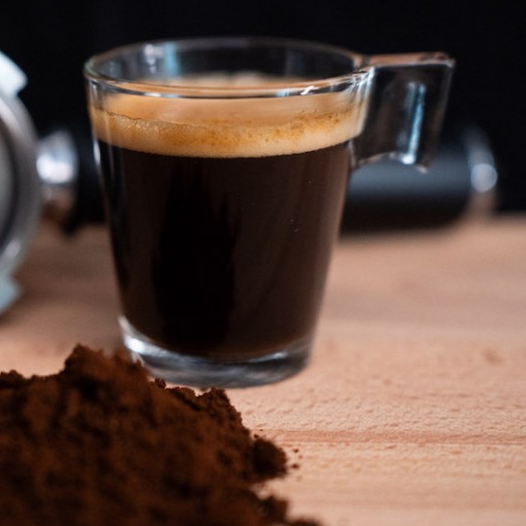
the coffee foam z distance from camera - 30.8 cm
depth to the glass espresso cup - 31.3 cm
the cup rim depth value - 30.1 cm
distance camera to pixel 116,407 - 28.9 cm
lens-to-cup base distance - 33.0 cm
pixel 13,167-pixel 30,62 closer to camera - Pixel 13,167
